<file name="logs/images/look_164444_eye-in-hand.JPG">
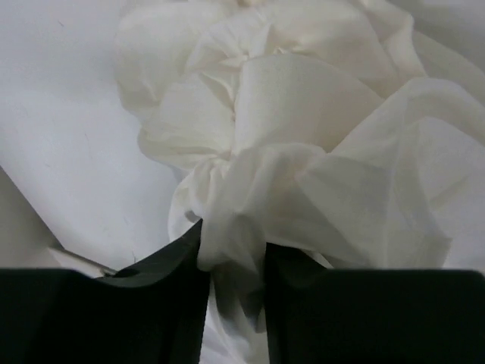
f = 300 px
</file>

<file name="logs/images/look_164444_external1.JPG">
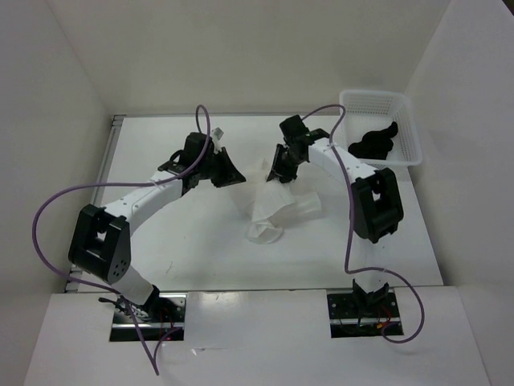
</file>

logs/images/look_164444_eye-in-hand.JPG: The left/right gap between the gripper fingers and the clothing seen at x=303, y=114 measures 29 millimetres to the right.
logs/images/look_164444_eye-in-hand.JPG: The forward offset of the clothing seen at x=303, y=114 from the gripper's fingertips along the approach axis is 24 millimetres.
